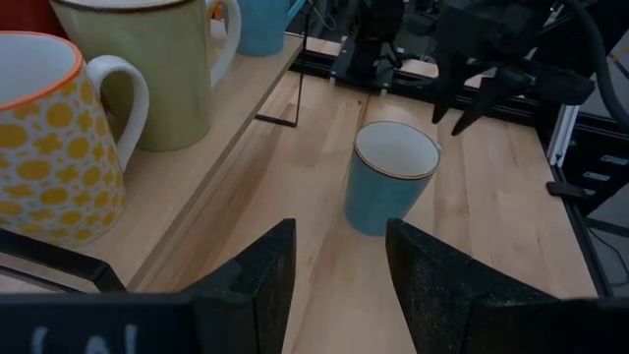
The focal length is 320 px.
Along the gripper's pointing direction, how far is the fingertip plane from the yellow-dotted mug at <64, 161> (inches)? 2.1 inches
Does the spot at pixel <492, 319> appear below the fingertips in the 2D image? Yes
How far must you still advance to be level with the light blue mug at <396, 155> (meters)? 0.237 meters
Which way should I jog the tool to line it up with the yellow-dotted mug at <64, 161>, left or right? Left
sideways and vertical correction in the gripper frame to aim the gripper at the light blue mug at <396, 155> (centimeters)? 7.5 centimeters right; 3.8 centimeters down
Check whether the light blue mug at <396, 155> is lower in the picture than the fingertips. No
